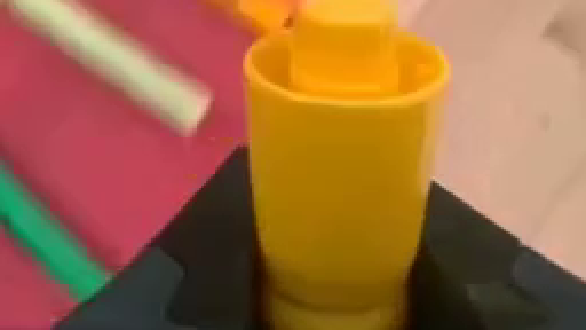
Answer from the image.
Input: Give the depth of the yellow marker @ (342, 152) relative to the camera. A rough figure will do.
Output: 7 cm
Input: hey which is further back, the point at (172, 65) or the point at (156, 301)
Output: the point at (172, 65)
Input: What's the distance from my viewpoint to the point at (358, 315)? A rough figure will do.
Output: 8 cm
